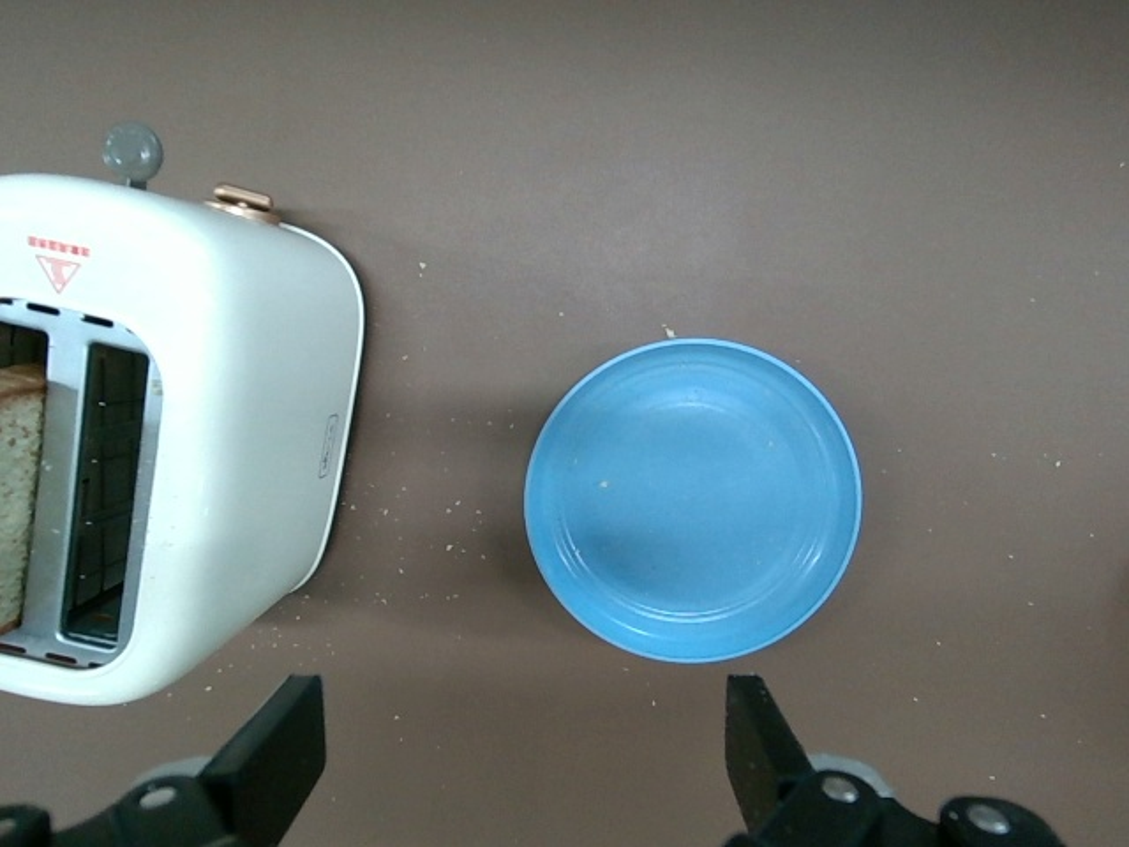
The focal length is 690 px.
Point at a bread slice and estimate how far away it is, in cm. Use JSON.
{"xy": [22, 380], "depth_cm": 26.7}
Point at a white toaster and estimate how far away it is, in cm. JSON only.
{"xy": [194, 330], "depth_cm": 26.7}
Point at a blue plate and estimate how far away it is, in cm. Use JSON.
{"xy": [695, 486], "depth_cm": 42.3}
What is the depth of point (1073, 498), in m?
0.420
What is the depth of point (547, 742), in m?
0.462
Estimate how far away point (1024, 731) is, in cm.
44.6
